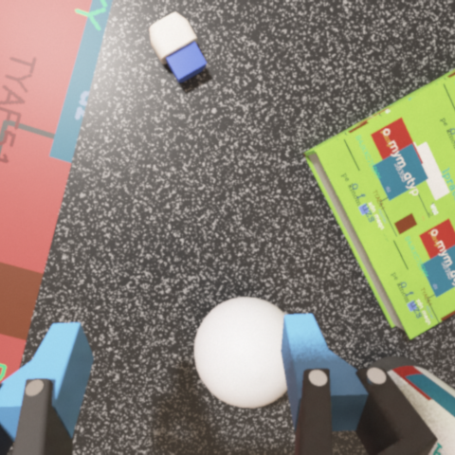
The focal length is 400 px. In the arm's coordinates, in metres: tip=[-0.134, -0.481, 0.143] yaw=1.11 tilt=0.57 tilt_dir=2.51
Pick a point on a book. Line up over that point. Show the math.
Book: pixel (431, 191)
Where the gripper would land: (181, 272)
Offset right in the picture ≈ 0.142 m
Offset up in the picture ≈ 0.042 m
Picture right, in the arm's axes = (cos(yaw), sin(yaw)) = (cos(1.11), sin(1.11)) = (0.445, 0.896)
Picture up, in the arm's axes = (-sin(yaw), cos(yaw)) = (-0.896, 0.445)
Move = offset right × picture right + offset up × picture up = 0.142 × (0.445, 0.896) + 0.042 × (-0.896, 0.445) = (0.026, 0.146) m
Goal = tip + move = (-0.134, -0.481) + (0.026, 0.146) = (-0.108, -0.335) m
Length of the move = √(0.026² + 0.146²) = 0.148 m
Lined up to begin with (within 0.02 m)? 0.148 ≥ 0.02, so no
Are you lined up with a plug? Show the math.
Plug: pixel (177, 46)
Where the gripper would land: (181, 272)
Offset right in the picture ≈ 0.004 m
Offset up in the picture ≈ 0.124 m
Picture right, in the arm's axes = (cos(yaw), sin(yaw)) = (cos(1.11), sin(1.11)) = (0.445, 0.896)
Picture up, in the arm's axes = (-sin(yaw), cos(yaw)) = (-0.896, 0.445)
Move = offset right × picture right + offset up × picture up = 0.004 × (0.445, 0.896) + 0.124 × (-0.896, 0.445) = (-0.109, 0.059) m
Goal = tip + move = (-0.134, -0.481) + (-0.109, 0.059) = (-0.243, -0.422) m
Length of the move = √((-0.109)² + 0.059²) = 0.124 m
Lined up (within 0.02 m)? 0.124 ≥ 0.02, so no
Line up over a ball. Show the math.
Ball: pixel (242, 352)
Where the gripper would land: (181, 272)
Offset right in the picture ≈ 0.027 m
Offset up in the picture ≈ -0.029 m
Picture right, in the arm's axes = (cos(yaw), sin(yaw)) = (cos(1.11), sin(1.11)) = (0.445, 0.896)
Picture up, in the arm's axes = (-sin(yaw), cos(yaw)) = (-0.896, 0.445)
Move = offset right × picture right + offset up × picture up = 0.027 × (0.445, 0.896) + (-0.029) × (-0.896, 0.445) = (0.038, 0.011) m
Goal = tip + move = (-0.134, -0.481) + (0.038, 0.011) = (-0.096, -0.470) m
Length of the move = √(0.038² + 0.011²) = 0.040 m
Lined up to begin with (within 0.02 m)? 0.040 ≥ 0.02, so no
